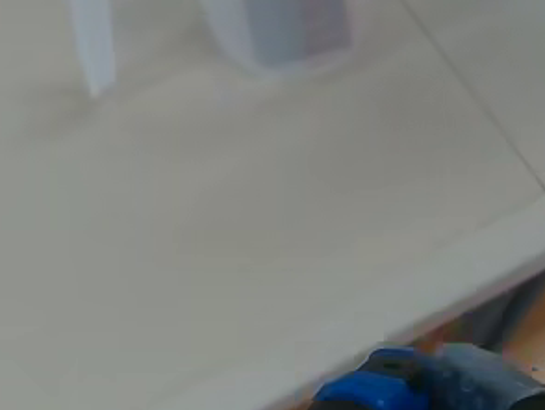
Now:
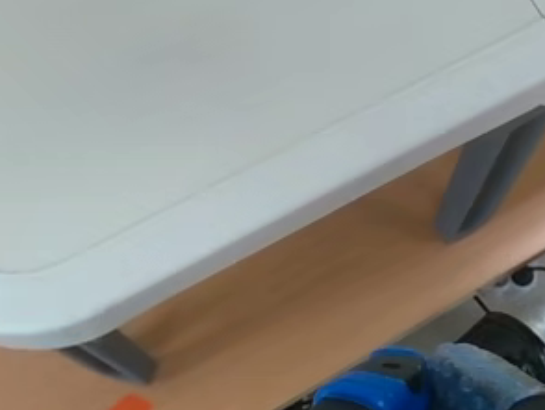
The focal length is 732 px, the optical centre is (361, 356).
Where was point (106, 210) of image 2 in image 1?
[133, 383]
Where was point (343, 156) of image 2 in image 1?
[361, 327]
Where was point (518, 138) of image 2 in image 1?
[524, 292]
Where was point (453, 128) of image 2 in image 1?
[465, 297]
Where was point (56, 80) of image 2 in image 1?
[88, 259]
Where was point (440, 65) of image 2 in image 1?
[451, 238]
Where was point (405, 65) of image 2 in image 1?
[417, 238]
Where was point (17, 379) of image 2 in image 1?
out of view
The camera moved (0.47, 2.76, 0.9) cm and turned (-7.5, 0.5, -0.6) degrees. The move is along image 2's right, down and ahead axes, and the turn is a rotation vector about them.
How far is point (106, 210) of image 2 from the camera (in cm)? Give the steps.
Same point in image 1: (133, 383)
Lens distortion: small
Corrected for the turn = (133, 383) rotated by (7.5, -0.5, 0.6) degrees = (125, 284)
Disparity in y = 284 - 210 = 74 px
Pixels from centre = 284 - 356 = -72 px
Depth = (focal length * move down - pixels from centre * move ahead) / disparity = (732 * 2.76 - (-72) * 0.9) / 74 = (2020.32 - (-64.8)) / 74 = 2085.12 / 74 = 28.2 cm
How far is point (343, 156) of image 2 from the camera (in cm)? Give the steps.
Same point in image 1: (361, 327)
Lens distortion: small
Corrected for the turn = (361, 327) rotated by (7.5, -0.5, 0.6) degrees = (355, 230)
Disparity in y = 230 - 156 = 74 px
Pixels from centre = 230 - 356 = -126 px
Depth = (focal length * move down - pixels from centre * move ahead) / disparity = (732 * 2.76 - (-126) * 0.9) / 74 = (2020.32 - (-113.4)) / 74 = 2133.72 / 74 = 28.8 cm
